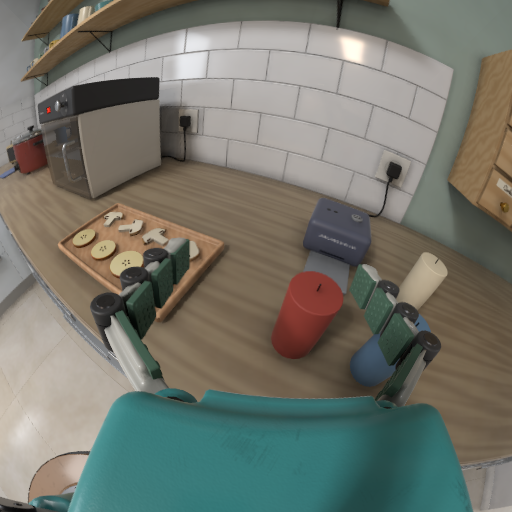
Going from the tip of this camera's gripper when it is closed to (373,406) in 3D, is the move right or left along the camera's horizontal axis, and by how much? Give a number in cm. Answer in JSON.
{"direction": "right", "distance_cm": 1.7}

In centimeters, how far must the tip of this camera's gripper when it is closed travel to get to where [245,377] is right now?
15.4

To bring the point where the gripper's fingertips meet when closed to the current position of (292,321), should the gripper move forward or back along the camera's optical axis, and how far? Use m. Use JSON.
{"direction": "forward", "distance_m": 0.058}

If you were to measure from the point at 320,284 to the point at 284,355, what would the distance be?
109 mm

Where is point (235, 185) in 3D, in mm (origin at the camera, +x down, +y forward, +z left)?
(-197, 601, 57)

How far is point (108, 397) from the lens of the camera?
79.3cm

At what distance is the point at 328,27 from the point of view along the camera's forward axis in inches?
12.99

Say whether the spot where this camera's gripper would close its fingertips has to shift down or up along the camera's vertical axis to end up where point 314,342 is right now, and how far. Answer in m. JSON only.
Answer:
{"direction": "down", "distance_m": 0.088}

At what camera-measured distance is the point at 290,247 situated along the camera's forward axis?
0.417 m

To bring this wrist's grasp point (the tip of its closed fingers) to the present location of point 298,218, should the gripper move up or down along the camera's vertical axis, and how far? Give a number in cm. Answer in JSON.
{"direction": "up", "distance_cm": 9.3}

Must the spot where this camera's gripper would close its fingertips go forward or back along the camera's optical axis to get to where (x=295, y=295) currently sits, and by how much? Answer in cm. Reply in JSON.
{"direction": "forward", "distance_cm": 5.0}

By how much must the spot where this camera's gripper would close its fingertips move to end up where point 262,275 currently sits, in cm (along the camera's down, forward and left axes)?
(2.4, 20.4, 0.2)

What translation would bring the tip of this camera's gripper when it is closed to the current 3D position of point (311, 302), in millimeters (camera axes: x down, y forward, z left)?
(35, 46, -38)

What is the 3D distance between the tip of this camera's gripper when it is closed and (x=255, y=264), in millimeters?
222

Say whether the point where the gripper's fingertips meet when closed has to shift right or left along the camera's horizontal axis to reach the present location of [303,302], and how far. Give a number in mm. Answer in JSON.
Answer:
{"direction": "right", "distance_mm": 30}

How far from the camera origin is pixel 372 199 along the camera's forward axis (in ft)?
1.888

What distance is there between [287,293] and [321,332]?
0.056m

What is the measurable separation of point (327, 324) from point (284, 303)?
4.8cm

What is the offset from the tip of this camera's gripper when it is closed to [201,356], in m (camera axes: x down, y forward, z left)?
(0.112, 0.090, 0.077)

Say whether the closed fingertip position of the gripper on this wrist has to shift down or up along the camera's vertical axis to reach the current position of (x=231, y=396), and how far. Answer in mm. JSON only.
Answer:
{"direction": "down", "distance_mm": 25}
